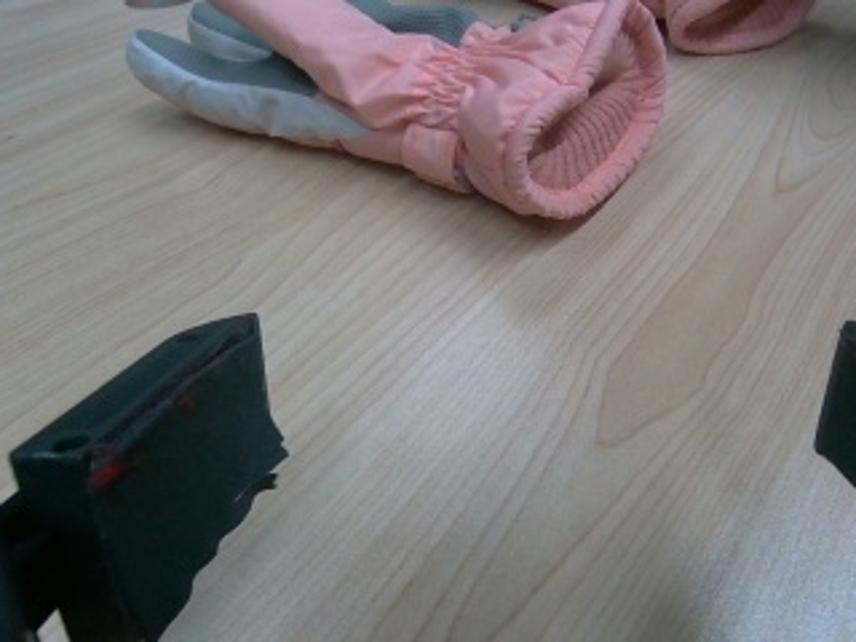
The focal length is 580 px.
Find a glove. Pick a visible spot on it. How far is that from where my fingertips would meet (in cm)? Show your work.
Where the fingertips would meet: pixel (539, 360), depth ≈ 11.4 cm
Glove: pixel (514, 113), depth ≈ 17.3 cm
Ahead = object depth - fingertip depth = 17.3 - 11.4 = 5.9 cm
Right of the fingertips ≈ -0.2 cm
Down from the fingertips ≈ -7.0 cm
Straight-line distance = √(ahead² + right² + down²) = √(5.9² + (-0.2)² + (-7.0)²) = 9.2 cm
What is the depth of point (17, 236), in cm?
20.4
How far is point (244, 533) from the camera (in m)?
0.13
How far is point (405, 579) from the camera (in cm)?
12.1
